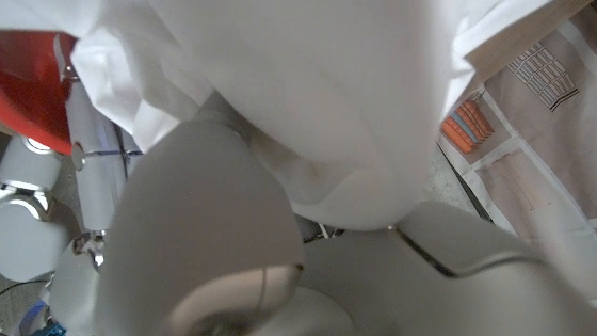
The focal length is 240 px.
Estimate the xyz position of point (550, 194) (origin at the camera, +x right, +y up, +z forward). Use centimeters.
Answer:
(55.6, -5.7, 57.1)

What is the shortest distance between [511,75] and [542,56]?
0.059 metres

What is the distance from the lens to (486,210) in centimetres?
74.0

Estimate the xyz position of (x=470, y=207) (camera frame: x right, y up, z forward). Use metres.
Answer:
(0.541, -0.118, 0.792)

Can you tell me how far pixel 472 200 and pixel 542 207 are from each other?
183mm

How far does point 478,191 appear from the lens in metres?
0.748

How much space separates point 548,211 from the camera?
58.6 centimetres

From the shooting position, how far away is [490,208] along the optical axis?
2.378 feet

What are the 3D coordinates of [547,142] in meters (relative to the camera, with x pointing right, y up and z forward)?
(0.517, 0.047, 0.543)

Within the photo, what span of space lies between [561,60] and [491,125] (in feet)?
0.594

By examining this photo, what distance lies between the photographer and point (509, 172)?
2.102 ft

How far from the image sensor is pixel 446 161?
2.732 ft

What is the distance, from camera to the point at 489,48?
40.7 centimetres

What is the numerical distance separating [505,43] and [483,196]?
0.466 m

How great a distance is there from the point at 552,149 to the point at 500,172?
0.132 m

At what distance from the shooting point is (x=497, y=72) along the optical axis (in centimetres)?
55.2

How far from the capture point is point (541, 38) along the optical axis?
469 millimetres

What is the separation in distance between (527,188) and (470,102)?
23.2cm
